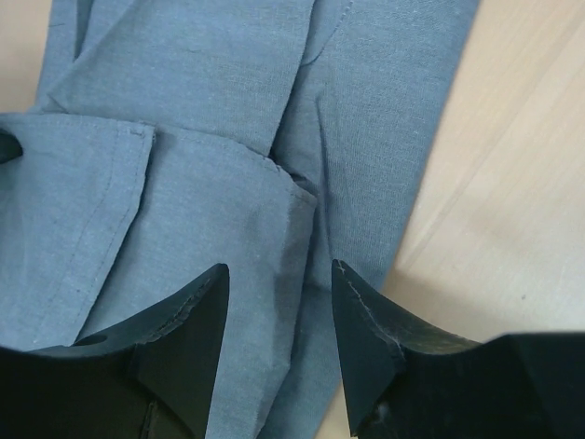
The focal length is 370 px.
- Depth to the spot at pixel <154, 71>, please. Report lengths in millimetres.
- around 193mm
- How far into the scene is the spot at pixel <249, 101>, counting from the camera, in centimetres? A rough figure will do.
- around 18cm
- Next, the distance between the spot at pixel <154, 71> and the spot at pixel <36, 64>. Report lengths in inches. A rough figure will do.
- around 6in
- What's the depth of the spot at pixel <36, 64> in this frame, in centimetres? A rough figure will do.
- around 28cm
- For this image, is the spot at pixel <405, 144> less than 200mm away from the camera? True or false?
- true
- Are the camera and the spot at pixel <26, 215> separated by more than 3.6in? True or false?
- true
